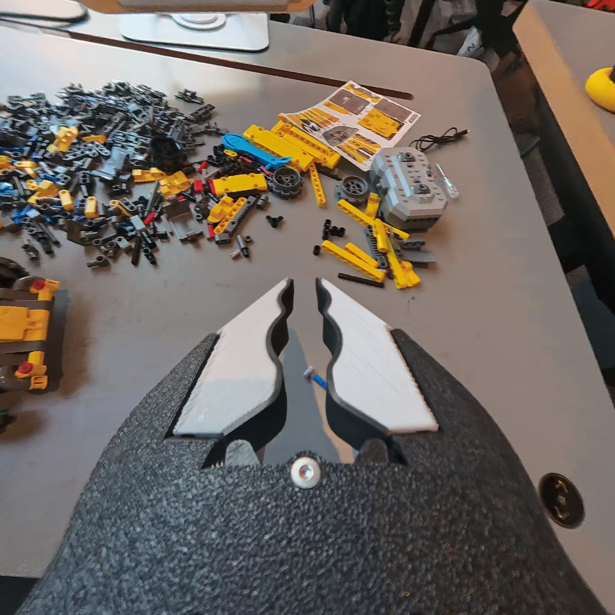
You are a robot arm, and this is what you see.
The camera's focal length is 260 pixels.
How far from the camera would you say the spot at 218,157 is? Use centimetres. About 30.8 centimetres.
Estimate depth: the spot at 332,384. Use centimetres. Estimated at 7.5 centimetres.
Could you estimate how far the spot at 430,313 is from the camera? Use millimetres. 255 millimetres, roughly.
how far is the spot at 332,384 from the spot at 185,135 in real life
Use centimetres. Roughly 36.6 centimetres in a straight line.
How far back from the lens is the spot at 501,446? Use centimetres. The spot at 501,446 sits about 6.0 centimetres away.
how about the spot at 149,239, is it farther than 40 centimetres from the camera nope
